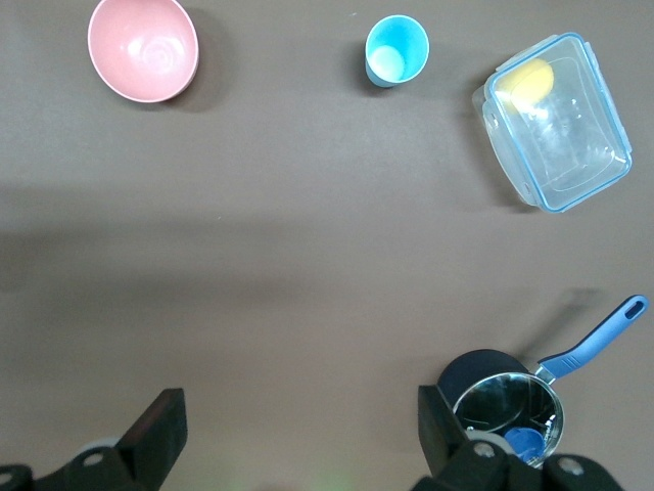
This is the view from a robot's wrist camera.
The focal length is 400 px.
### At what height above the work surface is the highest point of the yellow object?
about 0.068 m

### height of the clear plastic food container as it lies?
about 0.080 m

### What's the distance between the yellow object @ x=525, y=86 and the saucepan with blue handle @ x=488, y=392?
about 0.437 m

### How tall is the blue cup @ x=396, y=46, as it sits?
about 0.065 m

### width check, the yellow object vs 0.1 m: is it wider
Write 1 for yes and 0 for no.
0

